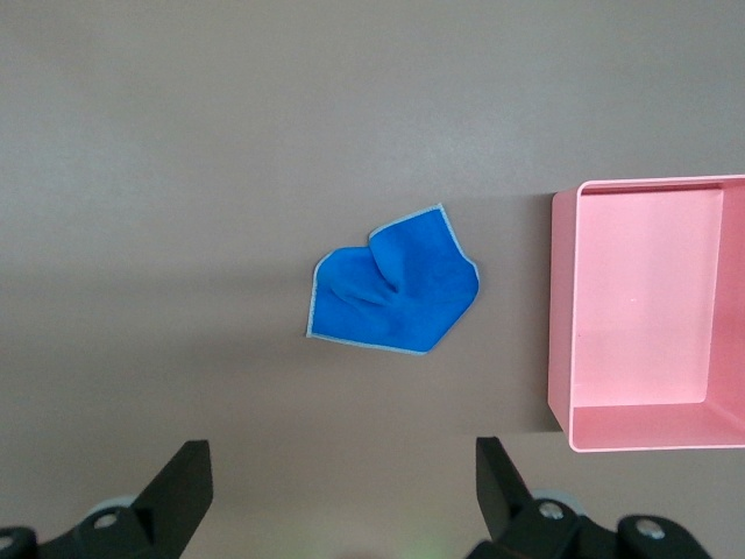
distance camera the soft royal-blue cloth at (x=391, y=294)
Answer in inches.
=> 22.7 inches.
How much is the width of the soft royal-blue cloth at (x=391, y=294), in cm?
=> I'd put it at 16.5 centimetres.
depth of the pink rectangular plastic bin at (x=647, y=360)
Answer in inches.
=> It's roughly 24.5 inches from the lens.
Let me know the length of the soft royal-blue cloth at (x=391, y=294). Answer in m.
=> Looks like 0.242 metres.
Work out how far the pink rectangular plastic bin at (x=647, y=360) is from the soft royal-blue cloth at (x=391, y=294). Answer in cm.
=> approx 37.3 centimetres
